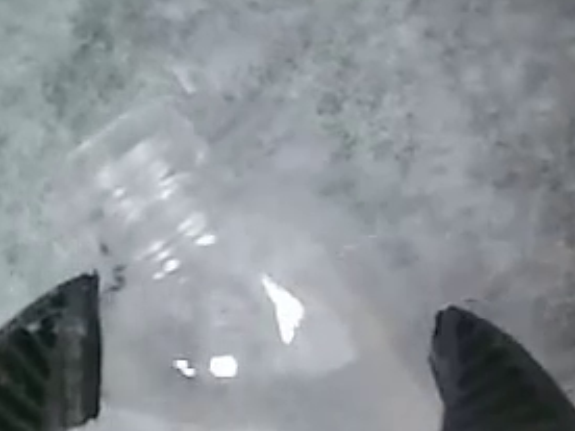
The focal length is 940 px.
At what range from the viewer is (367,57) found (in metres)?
0.132

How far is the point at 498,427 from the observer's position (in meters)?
0.107

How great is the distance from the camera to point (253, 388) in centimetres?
14.4

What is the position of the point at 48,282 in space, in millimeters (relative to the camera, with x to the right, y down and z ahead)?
(-36, 10, 143)

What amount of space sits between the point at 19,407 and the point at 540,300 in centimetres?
8.2

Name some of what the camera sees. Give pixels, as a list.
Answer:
- clear uncapped bottle (184, 234)

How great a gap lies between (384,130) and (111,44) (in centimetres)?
4.1

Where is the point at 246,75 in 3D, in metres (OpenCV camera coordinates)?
(-0.006, -0.020, 0.133)

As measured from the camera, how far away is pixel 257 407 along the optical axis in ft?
0.479

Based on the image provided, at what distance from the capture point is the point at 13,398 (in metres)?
0.106

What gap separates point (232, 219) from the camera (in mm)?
138

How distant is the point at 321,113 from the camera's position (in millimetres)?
135

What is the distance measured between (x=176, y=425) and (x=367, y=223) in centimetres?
4.3

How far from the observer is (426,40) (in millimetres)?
132

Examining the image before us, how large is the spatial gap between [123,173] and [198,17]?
2.5 centimetres
